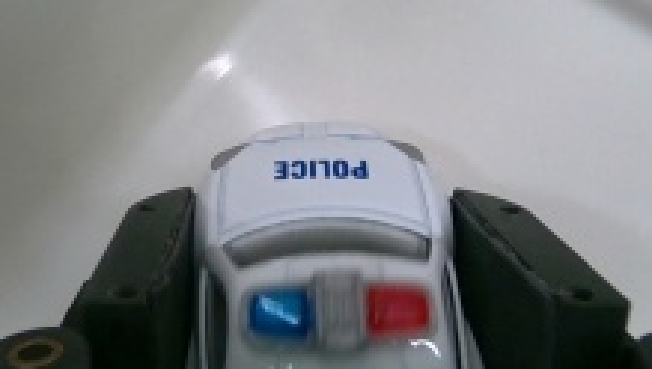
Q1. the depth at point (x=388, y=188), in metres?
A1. 0.091 metres

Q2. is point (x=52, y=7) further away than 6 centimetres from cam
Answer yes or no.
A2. yes

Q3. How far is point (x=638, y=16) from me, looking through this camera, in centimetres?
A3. 12.6 centimetres

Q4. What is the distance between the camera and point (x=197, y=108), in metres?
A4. 0.123 metres

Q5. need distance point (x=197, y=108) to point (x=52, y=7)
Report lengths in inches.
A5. 1.5 inches

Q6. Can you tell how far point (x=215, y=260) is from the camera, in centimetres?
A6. 8.1 centimetres

